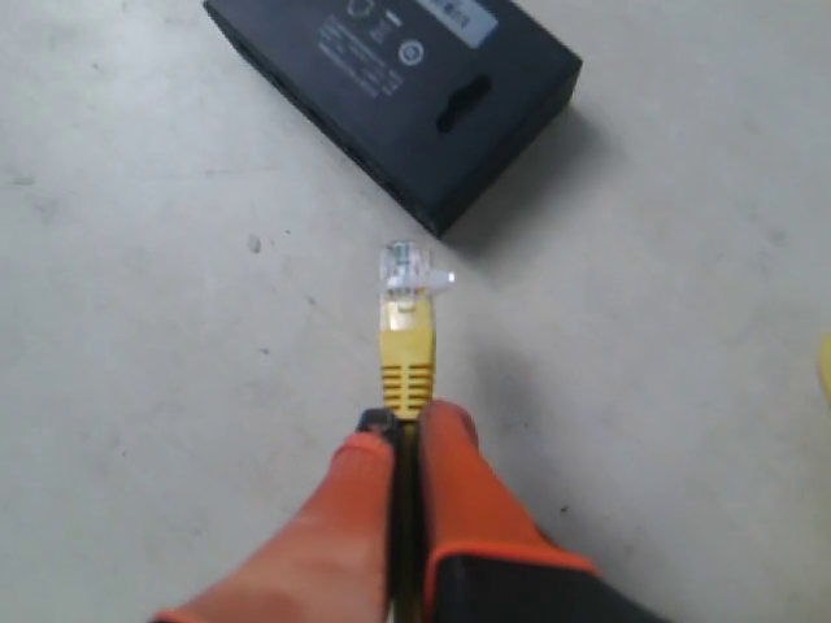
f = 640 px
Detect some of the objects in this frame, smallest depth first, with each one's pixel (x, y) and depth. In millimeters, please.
1. yellow object: [407, 336], 122 mm
2. black network switch box: [433, 99], 153 mm
3. yellow object: [825, 361], 157 mm

